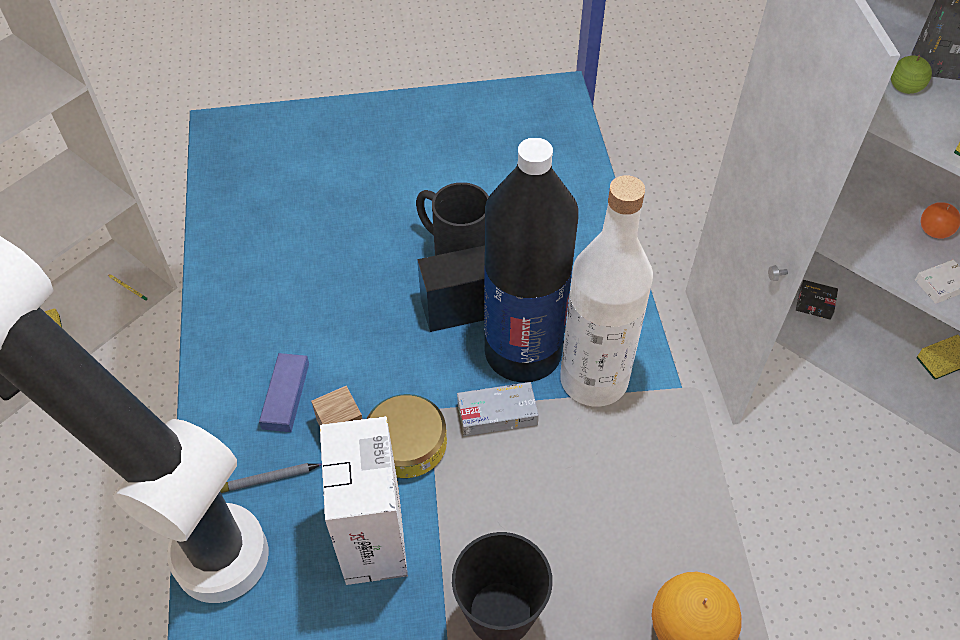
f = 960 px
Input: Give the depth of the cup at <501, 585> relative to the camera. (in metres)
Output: Approx. 0.919 meters.
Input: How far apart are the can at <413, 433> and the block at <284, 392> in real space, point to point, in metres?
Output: Approx. 0.156 meters.
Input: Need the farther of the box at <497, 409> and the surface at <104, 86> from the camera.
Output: The surface at <104, 86>.
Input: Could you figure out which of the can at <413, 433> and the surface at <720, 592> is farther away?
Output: The can at <413, 433>.
